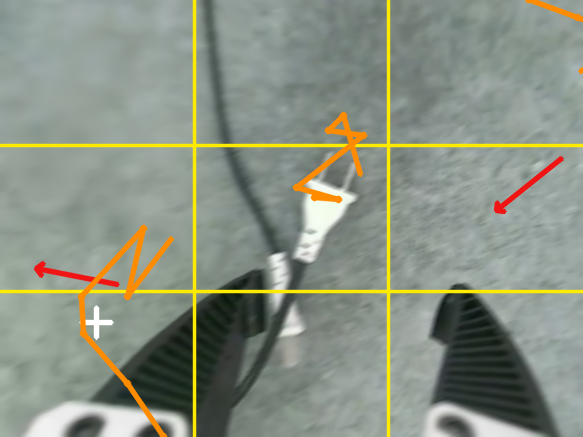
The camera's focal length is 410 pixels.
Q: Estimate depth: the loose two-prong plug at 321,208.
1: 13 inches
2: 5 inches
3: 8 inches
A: 3
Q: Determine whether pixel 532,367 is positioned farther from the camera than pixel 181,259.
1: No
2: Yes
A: 2
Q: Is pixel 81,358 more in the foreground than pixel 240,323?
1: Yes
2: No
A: 2
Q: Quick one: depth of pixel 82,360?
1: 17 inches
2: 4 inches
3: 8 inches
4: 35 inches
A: 3
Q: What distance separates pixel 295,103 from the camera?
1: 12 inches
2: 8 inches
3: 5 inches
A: 2
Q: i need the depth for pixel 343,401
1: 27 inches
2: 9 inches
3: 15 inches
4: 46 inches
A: 2
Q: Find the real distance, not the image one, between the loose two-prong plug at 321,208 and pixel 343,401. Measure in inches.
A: 4 inches
